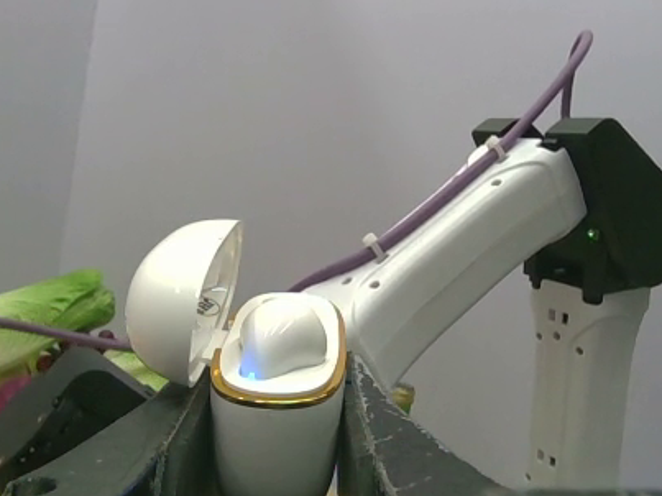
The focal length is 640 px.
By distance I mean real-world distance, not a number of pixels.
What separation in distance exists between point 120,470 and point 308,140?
0.805 m

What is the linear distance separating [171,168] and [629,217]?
69.8cm

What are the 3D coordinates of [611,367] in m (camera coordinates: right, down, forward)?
(0.182, 0.078, 0.416)

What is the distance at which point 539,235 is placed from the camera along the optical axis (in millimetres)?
364

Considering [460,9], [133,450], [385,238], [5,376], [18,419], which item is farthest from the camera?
[460,9]

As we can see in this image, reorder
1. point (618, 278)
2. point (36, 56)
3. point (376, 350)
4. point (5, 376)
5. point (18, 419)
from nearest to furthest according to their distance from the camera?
point (18, 419), point (376, 350), point (618, 278), point (5, 376), point (36, 56)

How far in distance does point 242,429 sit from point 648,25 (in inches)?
30.55

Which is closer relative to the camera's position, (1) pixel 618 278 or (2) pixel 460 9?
(1) pixel 618 278

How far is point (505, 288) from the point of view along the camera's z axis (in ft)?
2.579

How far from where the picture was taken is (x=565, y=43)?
29.64 inches

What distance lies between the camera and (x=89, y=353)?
0.269 meters

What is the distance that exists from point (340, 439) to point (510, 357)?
71.8cm

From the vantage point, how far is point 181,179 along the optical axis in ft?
3.049

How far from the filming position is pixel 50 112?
0.924 m

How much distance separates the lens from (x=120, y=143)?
96.3cm

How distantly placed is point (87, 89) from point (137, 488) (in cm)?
101.4

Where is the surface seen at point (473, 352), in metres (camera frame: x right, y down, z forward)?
(0.178, 0.130, 0.799)

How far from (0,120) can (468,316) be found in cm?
66.5

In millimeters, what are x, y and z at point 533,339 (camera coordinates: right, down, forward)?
(244, 111, 776)

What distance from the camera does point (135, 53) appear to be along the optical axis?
95.2 cm

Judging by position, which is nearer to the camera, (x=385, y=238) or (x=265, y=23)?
(x=385, y=238)

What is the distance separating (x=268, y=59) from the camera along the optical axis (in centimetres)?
88.2

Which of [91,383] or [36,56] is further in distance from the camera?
[36,56]
